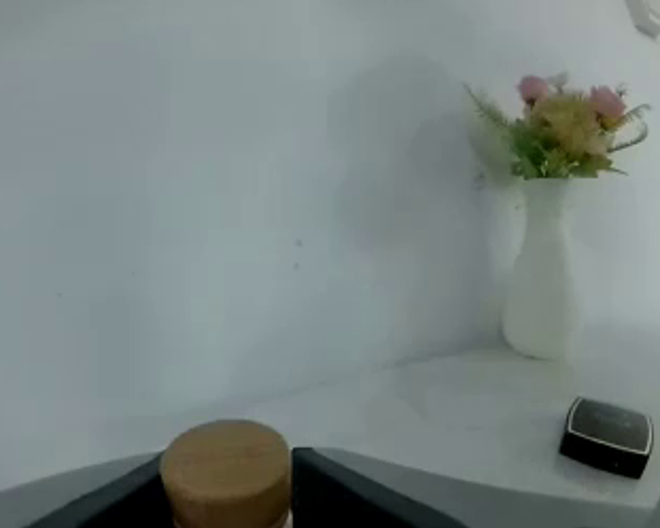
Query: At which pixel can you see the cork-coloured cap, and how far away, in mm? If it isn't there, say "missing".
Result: [228, 484], 64 millimeters
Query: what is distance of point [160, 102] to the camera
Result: 321 millimeters
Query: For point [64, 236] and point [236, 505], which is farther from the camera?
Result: point [64, 236]
